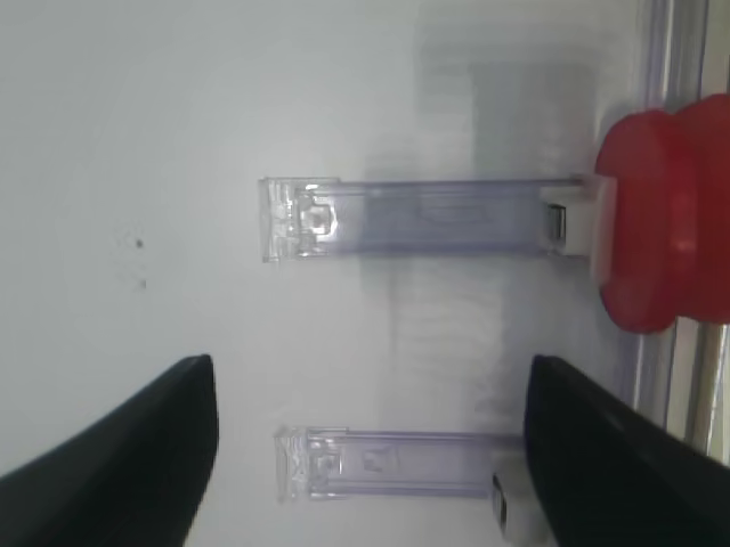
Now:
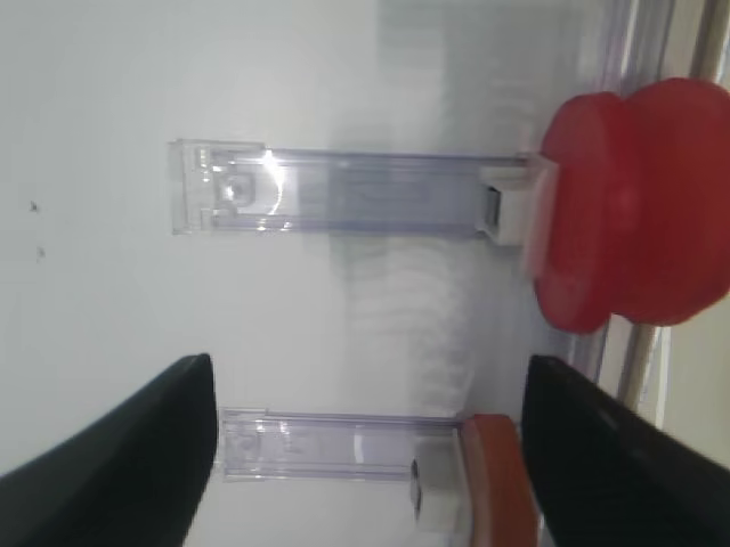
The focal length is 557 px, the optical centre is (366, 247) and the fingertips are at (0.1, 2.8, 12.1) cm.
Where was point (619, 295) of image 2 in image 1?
[688, 293]
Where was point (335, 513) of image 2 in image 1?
[415, 531]
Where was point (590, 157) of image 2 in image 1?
[647, 169]
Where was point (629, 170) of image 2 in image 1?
[687, 176]
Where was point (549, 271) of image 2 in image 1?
[614, 278]
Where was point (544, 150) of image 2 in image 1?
[598, 169]
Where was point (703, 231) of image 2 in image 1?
out of view
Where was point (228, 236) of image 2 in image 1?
[309, 263]
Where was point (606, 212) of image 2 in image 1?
[668, 217]
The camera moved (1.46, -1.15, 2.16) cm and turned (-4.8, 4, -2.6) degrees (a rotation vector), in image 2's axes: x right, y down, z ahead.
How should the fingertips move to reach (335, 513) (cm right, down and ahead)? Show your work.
Same point in image 1: (415, 531)
Lens distortion: small
Corrected for the turn = (415, 531) rotated by (4.8, -4, 2.6) degrees = (364, 475)
Parallax in y = 475 − 513 = -38 px
Pixels from centre = 475 − 247 = 228 px
Depth = (focal length × move down − pixels from centre × move ahead) / parallax = (557 × (-1.15) − 228 × 2.16) / (-38) = (-640.55 − 492.48) / (-38) = -1133.03 / (-38) = 29.8 cm
Right of the camera ≈ -1.6 cm
Down from the camera ≈ 14.0 cm
Offset = (right, down, depth) − fingertips = (-1.6, 14.0, 29.8) − (0.1, 2.8, 12.1) = (-1.7, 11.2, 17.7) cm
Would the fingertips close on that exact spot? no
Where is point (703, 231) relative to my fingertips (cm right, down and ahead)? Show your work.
Same point in image 1: out of view, so can't triangulate
Estimated depth ≈ 15.6 cm
Right of the camera = (x − centre x) × depth / focal length = (703 − 366) × 15.6 / 557 = 9.4 cm
Down from the camera = (y − centre y) × depth / focal length = (231 − 247) × 15.6 / 557 = -0.4 cm
Offset = (right, down, depth) − fingertips = (9.4, -0.4, 15.6) − (0.1, 2.8, 12.1) = (9.3, -3.2, 3.5) cm
Would the fingertips close on that exact spot? no
